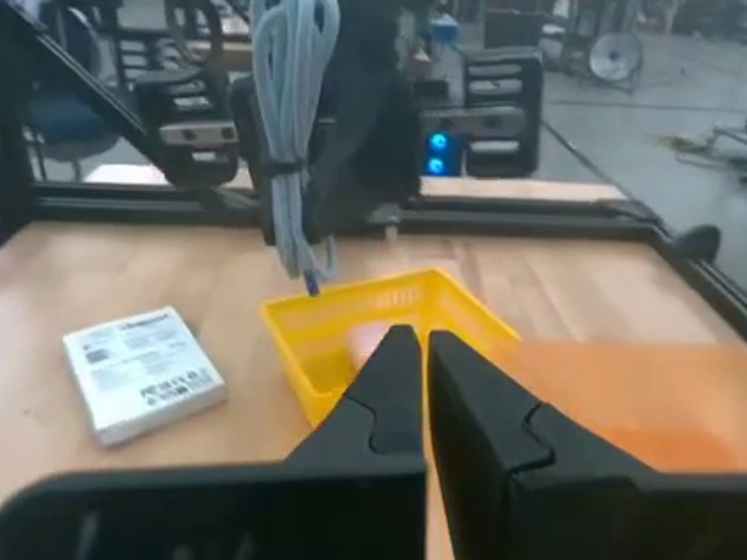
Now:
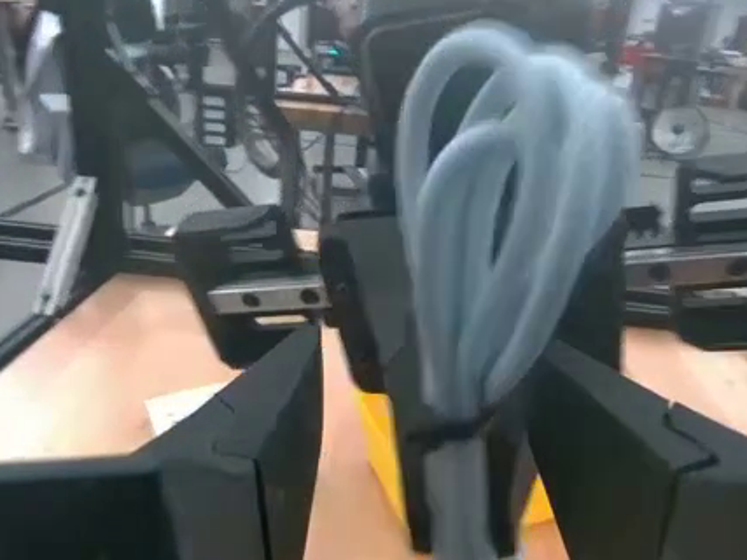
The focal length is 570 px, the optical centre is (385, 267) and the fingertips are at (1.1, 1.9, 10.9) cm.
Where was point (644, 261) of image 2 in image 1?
[435, 115]
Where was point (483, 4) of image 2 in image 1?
out of view
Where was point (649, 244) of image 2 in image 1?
[440, 105]
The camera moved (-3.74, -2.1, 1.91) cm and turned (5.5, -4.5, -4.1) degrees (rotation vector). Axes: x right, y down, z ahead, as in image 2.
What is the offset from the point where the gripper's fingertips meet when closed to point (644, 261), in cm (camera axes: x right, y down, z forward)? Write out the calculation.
Same point in image 1: (435, 115)
Lens distortion: small
Corrected for the turn = (435, 115) rotated by (-5.5, 4.5, 4.1) degrees = (488, 176)
Disparity in x = 488 - 644 = -156 px
Pixels from centre = 488 - 385 = 103 px
Depth = (focal length * move right - pixels from centre * move ahead) / disparity = (570 * (-3.74) - 103 * 1.91) / (-156) = (-2131.8 - 196.73) / (-156) = -2328.53 / (-156) = 14.9 cm
Right of the camera = (x - centre x) * depth / focal length = (644 - 385) * 14.9 / 570 = 6.8 cm
Down from the camera = (y - centre y) * depth / focal length = (261 - 267) * 14.9 / 570 = -0.2 cm
From the fingertips = (right, down, depth) - fingertips = (6.8, -0.2, 14.9) - (1.1, 1.9, 10.9) = (5.7, -2.1, 4.0) cm
Between the fingers? no
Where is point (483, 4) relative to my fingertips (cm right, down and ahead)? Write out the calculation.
Same point in image 1: out of view, so can't triangulate
Depth by eye ~ 14.3 cm
Right of the camera = (x - centre x) * depth / focal length = (483 - 385) * 14.3 / 570 = 2.5 cm
Down from the camera = (y - centre y) * depth / focal length = (4 - 267) * 14.3 / 570 = -6.6 cm
From the fingertips = (right, down, depth) - fingertips = (2.5, -6.6, 14.3) - (1.1, 1.9, 10.9) = (1.4, -8.5, 3.4) cm
Between the fingers? no
